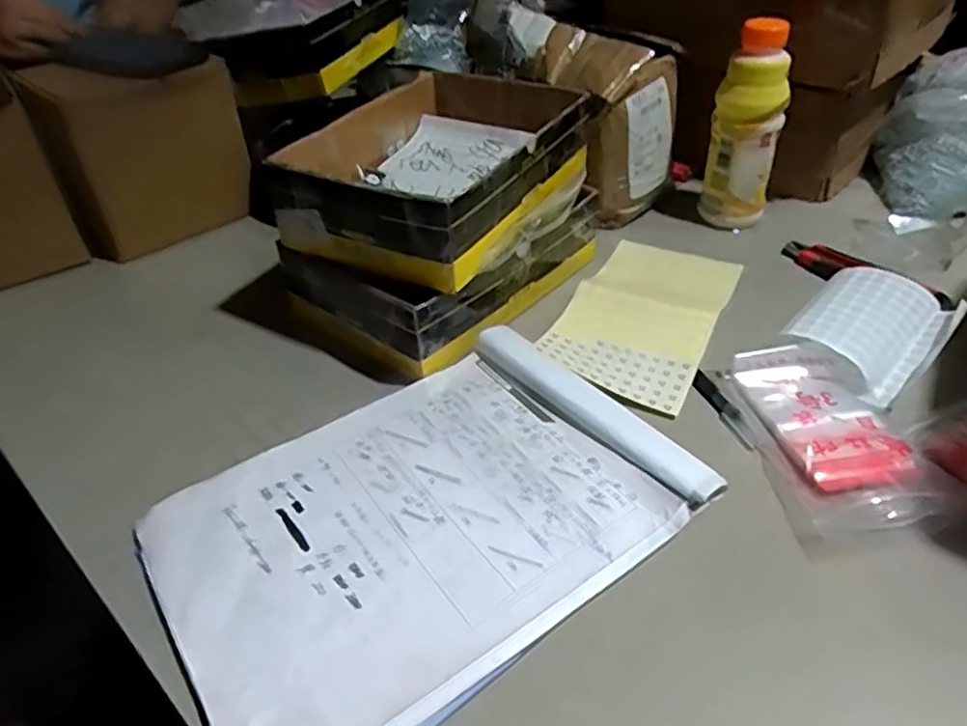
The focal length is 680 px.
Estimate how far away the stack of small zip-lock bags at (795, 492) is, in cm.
47.2
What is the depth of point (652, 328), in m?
0.60
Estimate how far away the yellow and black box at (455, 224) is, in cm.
60.1
